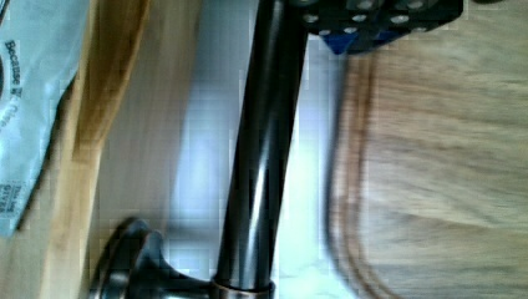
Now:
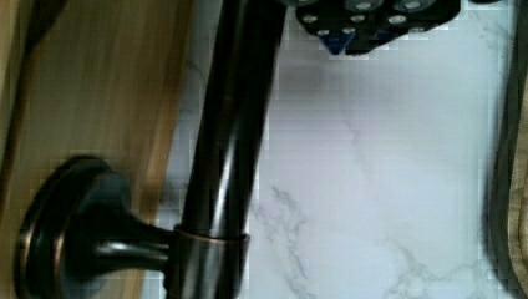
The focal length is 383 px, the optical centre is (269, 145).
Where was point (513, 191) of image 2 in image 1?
[336, 196]
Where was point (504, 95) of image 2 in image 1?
[336, 112]
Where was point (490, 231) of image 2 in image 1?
[325, 231]
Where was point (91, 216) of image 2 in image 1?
on the gripper
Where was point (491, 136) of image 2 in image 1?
[325, 148]
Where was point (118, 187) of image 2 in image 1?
on the gripper
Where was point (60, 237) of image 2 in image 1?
on the gripper
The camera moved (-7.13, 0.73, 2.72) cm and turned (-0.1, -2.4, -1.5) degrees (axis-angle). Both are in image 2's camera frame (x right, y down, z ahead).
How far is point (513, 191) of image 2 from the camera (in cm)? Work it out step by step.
Match in image 1: (336, 196)
Lens distortion: small
Corrected for the turn = (336, 196) rotated by (0.1, 2.4, 1.5) degrees = (351, 198)
Shift in x = 351 - 513 = -162 px
Pixels from centre = 351 - 269 = 82 px
Depth = (focal length * move right - pixels from centre * move ahead) / shift = (383 * (-7.13) - 82 * 2.72) / (-162) = (-2730.79 - 223.04) / (-162) = -2953.83 / (-162) = 18.2 cm
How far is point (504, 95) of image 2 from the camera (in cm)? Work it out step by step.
Match in image 1: (336, 112)
Lens distortion: small
Corrected for the turn = (336, 112) rotated by (0.1, 2.4, 1.5) degrees = (354, 113)
Shift in x = 354 - 504 = -150 px
Pixels from centre = 354 - 269 = 85 px
Depth = (focal length * move right - pixels from centre * move ahead) / shift = (383 * (-7.13) - 85 * 2.72) / (-150) = (-2730.79 - 231.2) / (-150) = -2961.99 / (-150) = 19.7 cm
